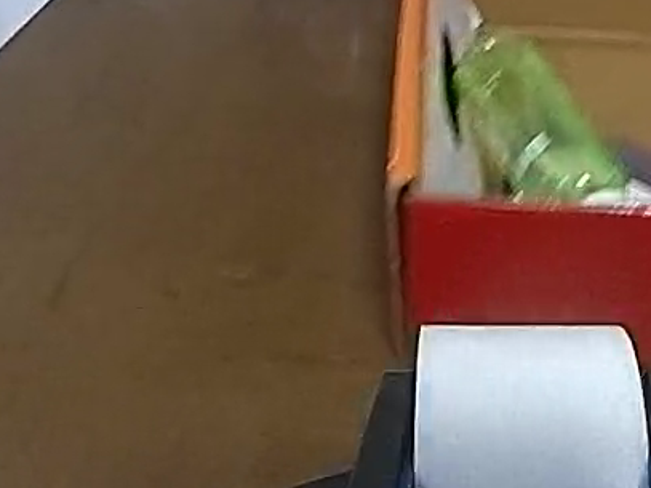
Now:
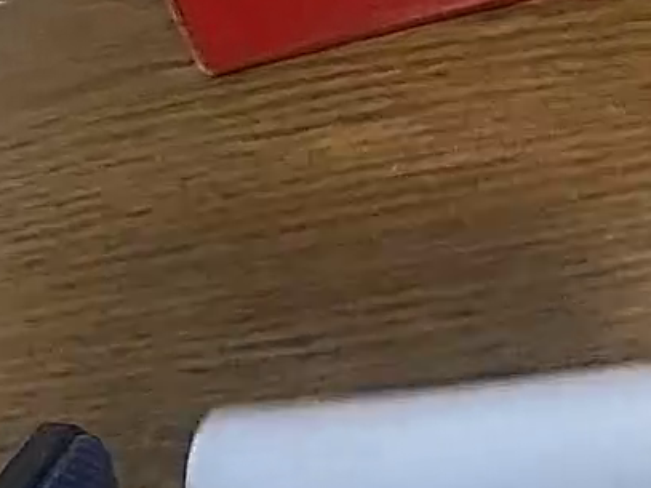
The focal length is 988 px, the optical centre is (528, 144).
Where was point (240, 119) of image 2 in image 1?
hidden
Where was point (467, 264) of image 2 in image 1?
out of view
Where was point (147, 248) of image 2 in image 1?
out of view
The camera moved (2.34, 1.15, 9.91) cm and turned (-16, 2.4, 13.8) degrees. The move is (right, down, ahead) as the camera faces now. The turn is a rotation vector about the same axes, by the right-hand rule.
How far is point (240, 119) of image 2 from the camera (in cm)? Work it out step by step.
Match in image 1: hidden, so can't triangulate
Estimated depth ≈ 17.9 cm
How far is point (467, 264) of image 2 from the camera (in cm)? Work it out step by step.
Match in image 1: out of view, so can't triangulate
Estimated depth ≈ 15.4 cm
